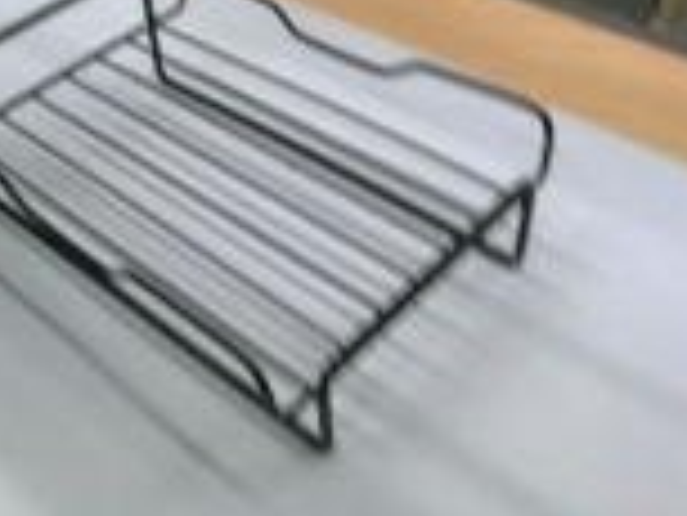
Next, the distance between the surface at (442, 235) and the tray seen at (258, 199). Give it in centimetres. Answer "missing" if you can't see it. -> 7.5
